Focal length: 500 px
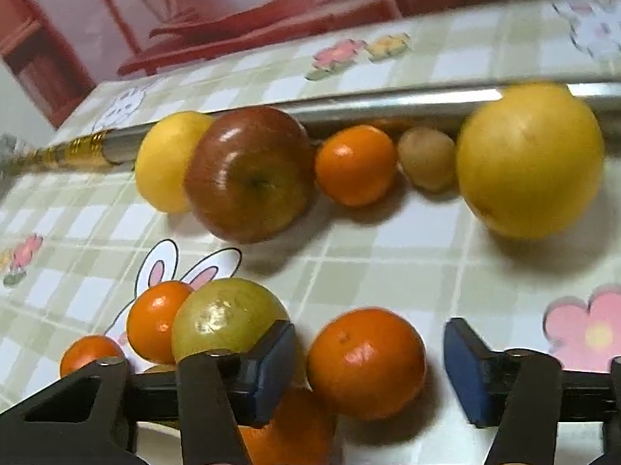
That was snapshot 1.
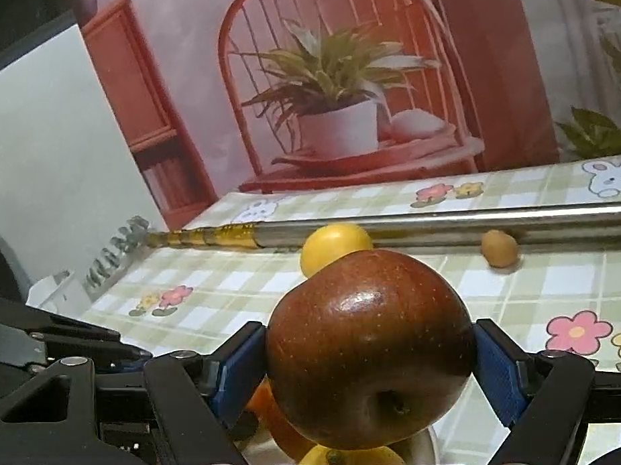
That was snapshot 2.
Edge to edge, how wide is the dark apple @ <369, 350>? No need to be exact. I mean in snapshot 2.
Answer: Roughly 54 millimeters
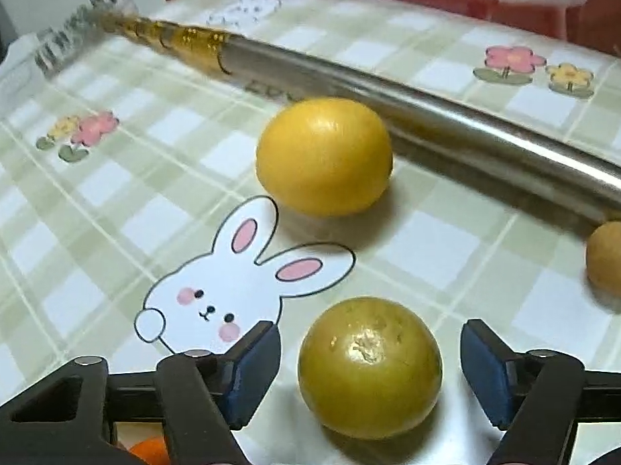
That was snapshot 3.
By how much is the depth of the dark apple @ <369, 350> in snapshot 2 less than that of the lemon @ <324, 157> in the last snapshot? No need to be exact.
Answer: 90 millimeters
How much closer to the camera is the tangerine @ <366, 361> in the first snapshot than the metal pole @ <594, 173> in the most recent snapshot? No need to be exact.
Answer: 47 millimeters
